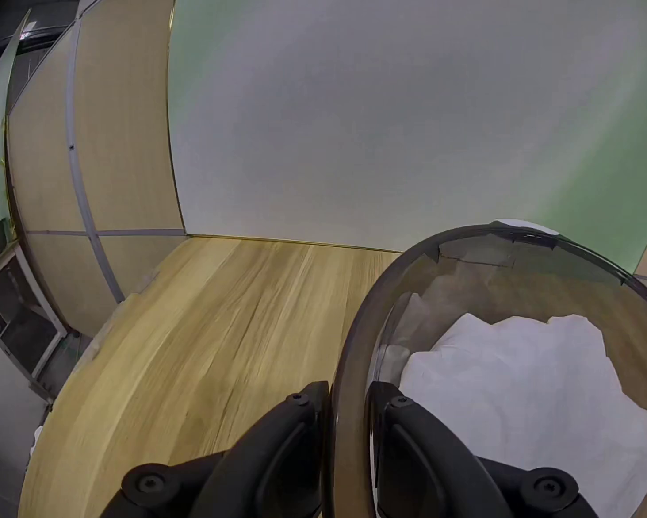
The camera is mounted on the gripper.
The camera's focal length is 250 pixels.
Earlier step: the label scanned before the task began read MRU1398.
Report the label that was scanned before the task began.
The label scanned before the task began was MRU1398.
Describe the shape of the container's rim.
Rounded
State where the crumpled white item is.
Inside the transparent container
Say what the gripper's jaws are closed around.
The rim of a clear container
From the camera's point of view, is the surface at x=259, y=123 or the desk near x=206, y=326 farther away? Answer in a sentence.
The surface at x=259, y=123, it's more distant.
